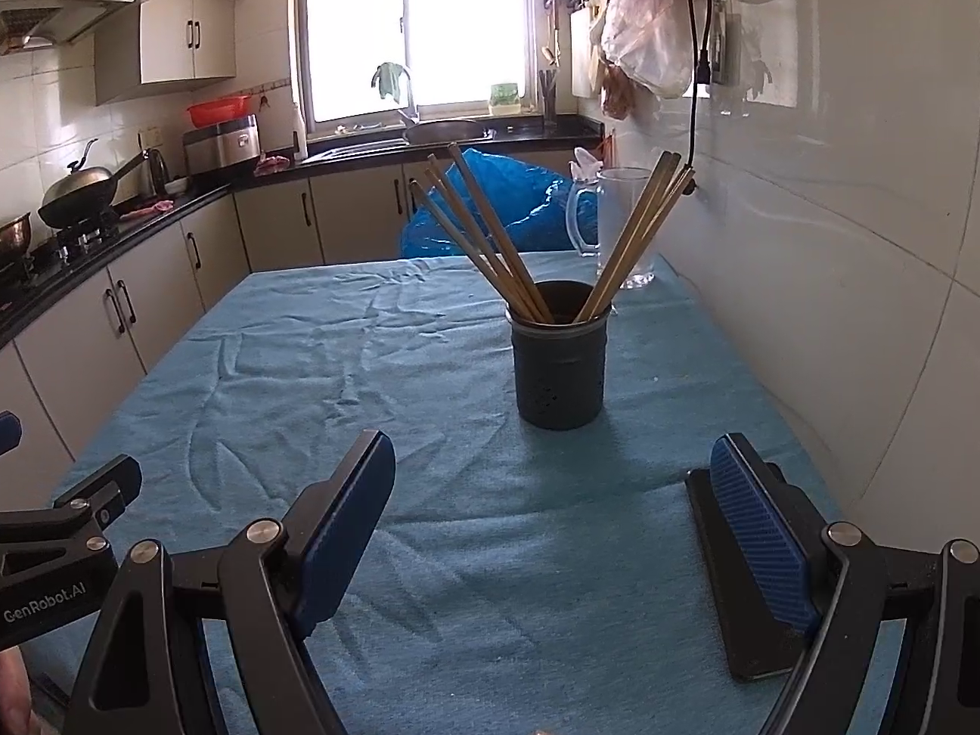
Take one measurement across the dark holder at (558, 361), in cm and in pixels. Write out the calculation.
Physical span ≈ 12.4 cm
Edges: (559, 280), (559, 429)
Span in pixels = 429 - 280 = 149 px
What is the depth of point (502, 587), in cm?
24.1
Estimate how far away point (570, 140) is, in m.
1.548
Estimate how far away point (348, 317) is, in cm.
55.4
